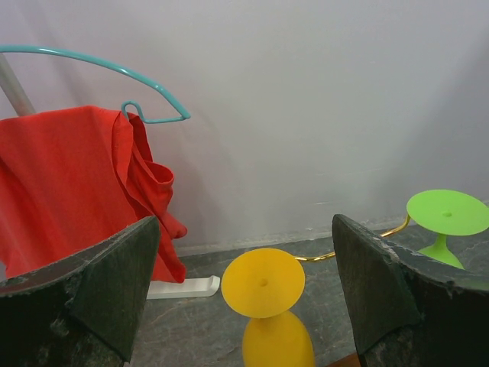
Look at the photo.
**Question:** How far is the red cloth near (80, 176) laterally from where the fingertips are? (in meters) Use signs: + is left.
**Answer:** +0.216

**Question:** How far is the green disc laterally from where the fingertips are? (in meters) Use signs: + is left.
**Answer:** -0.212

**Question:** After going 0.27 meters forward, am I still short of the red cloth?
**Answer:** no

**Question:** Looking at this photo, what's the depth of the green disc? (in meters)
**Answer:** 0.314

